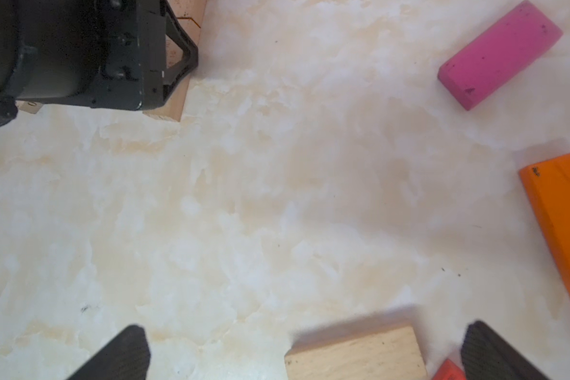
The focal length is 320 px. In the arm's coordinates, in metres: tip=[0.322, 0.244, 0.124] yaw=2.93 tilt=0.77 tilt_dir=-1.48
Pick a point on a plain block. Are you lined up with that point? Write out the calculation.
Plain block: pixel (355, 363)
Going straight down, the gripper lands at: (351, 297)
Offset right in the image ~ 0.003 m
Offset up in the image ~ -0.031 m
Image right, in the arm's axes = (cos(yaw), sin(yaw)) = (cos(2.93), sin(2.93)) = (-0.978, 0.210)
Image up, in the arm's axes = (-sin(yaw), cos(yaw)) = (-0.210, -0.978)
Move = offset right * image right + offset up * image up = 0.003 * (-0.978, 0.210) + (-0.031) * (-0.210, -0.978) = (0.004, 0.031) m
New position = tip + move = (0.322, 0.244) + (0.004, 0.031) = (0.326, 0.275) m
Length of the move = sqrt(0.004**2 + 0.031**2) = 0.031 m
Lined up (within 0.02 m)? 0.031 >= 0.02, so no
